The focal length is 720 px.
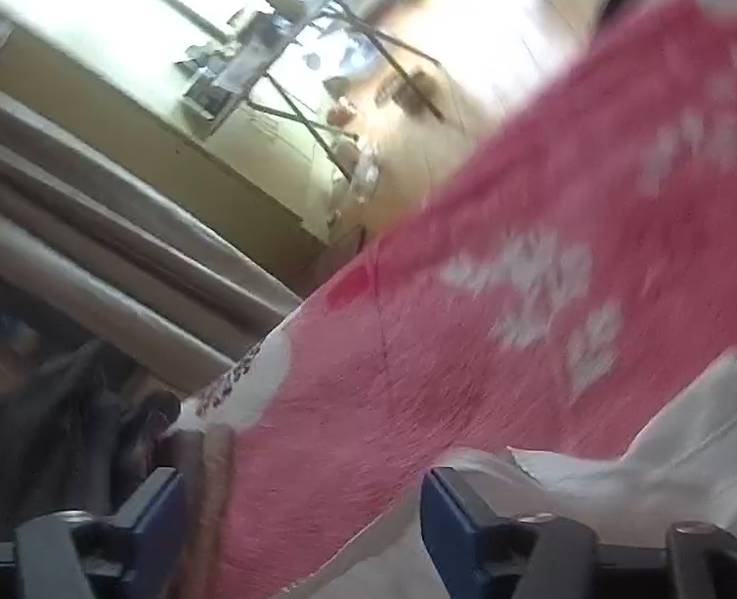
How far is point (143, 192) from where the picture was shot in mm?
1556

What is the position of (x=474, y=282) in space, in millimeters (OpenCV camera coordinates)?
(68, -11, 469)

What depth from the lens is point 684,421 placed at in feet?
0.905

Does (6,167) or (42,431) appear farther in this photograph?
(6,167)

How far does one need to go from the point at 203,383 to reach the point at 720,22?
1262mm

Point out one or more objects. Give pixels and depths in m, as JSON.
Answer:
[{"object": "blanket", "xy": [652, 227], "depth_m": 0.369}]

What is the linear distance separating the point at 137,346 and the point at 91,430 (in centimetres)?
99.0

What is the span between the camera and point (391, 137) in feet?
6.915

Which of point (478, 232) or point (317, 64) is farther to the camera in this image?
point (317, 64)

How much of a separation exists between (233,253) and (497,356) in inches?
52.62

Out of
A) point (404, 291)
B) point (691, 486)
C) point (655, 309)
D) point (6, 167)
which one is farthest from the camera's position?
point (6, 167)

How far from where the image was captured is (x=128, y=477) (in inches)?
18.73

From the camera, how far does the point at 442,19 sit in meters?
2.338

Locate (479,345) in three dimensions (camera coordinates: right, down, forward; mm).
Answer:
(66, 27, 430)

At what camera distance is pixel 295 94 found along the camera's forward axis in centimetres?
234.1

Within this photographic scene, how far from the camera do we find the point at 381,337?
519mm

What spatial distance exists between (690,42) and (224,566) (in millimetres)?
486

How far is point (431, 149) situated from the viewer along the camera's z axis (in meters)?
1.888
